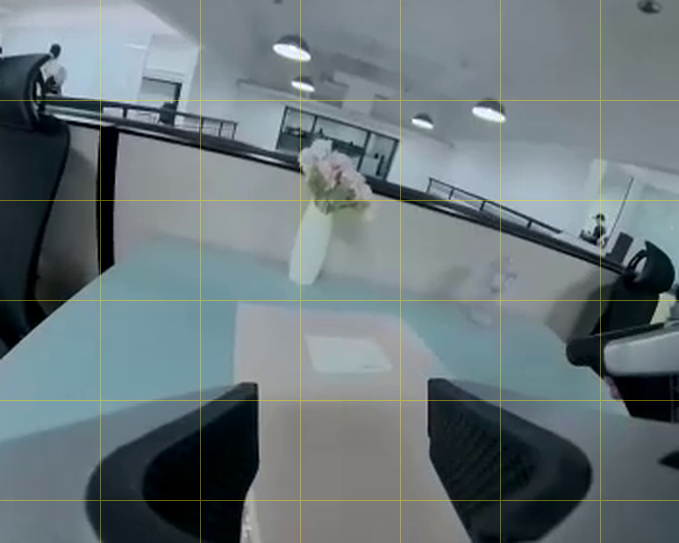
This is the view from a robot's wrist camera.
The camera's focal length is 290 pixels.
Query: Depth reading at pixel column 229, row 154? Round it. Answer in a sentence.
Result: Its depth is about 0.6 metres.
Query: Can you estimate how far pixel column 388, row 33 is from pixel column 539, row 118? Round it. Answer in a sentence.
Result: The distance is about 2.9 metres.
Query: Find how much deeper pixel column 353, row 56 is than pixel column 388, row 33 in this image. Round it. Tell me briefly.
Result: 1.0 metres behind.
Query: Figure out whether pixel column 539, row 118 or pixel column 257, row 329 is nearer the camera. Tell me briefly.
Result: Pixel column 257, row 329.
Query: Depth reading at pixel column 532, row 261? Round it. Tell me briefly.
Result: 0.8 metres from the camera.
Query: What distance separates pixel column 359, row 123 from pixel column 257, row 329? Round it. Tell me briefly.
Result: Approximately 7.0 metres.
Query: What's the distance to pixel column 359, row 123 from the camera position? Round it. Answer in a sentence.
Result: Its depth is about 6.3 metres.
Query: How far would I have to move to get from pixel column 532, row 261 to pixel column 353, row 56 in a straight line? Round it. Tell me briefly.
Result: 5.5 metres
